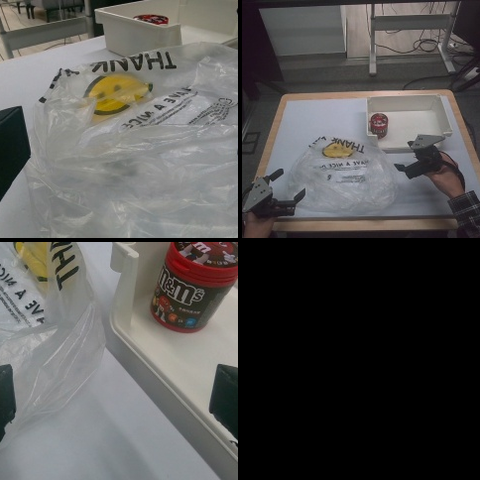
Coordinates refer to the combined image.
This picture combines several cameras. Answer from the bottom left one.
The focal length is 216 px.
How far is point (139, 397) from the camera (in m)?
0.180
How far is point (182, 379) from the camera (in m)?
0.193
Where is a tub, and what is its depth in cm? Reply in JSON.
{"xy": [196, 284], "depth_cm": 17.6}
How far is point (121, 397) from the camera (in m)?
0.180
